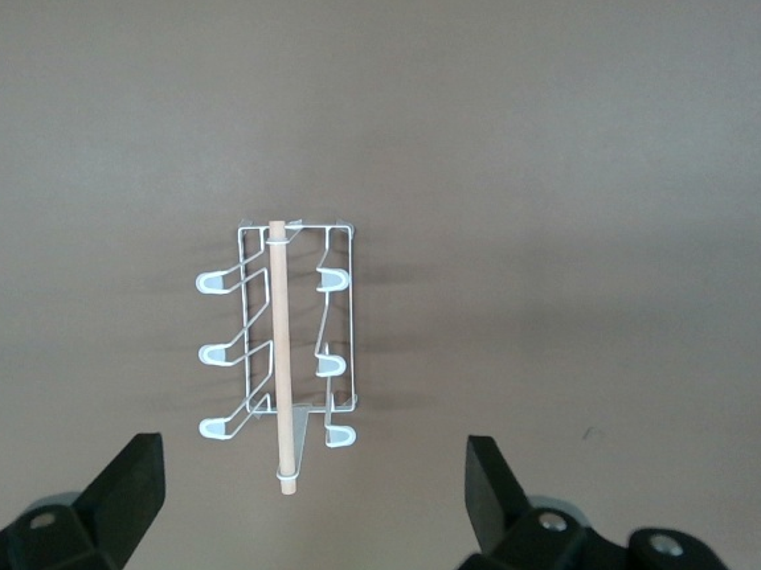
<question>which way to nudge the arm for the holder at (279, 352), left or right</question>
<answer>left</answer>
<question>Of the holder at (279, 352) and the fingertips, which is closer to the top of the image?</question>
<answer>the holder at (279, 352)</answer>
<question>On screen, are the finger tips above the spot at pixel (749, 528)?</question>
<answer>yes</answer>
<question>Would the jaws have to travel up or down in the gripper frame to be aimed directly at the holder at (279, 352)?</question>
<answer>down</answer>
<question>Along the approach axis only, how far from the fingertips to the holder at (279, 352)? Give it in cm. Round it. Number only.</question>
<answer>28</answer>
